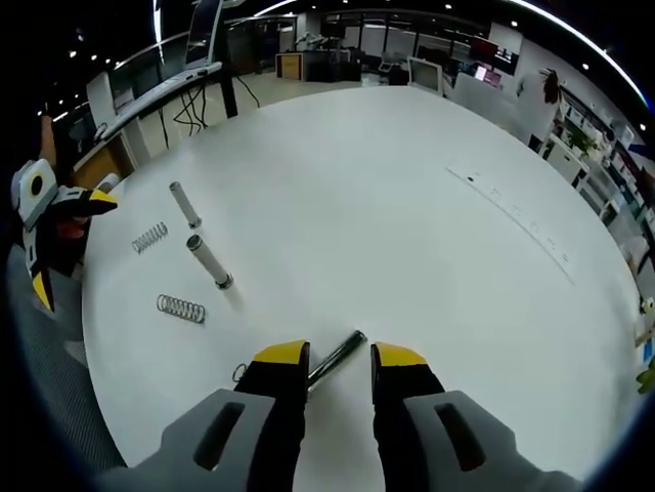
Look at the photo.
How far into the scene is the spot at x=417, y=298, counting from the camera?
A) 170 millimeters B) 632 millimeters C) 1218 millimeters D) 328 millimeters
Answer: A)
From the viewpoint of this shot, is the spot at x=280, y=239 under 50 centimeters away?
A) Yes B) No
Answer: A)
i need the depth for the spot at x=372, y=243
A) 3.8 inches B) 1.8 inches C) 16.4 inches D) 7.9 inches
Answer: D)
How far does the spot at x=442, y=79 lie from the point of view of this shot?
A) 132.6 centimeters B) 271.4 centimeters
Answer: A)
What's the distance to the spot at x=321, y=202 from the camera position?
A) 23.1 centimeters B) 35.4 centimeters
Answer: A)
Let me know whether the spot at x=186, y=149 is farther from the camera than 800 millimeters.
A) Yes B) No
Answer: B)
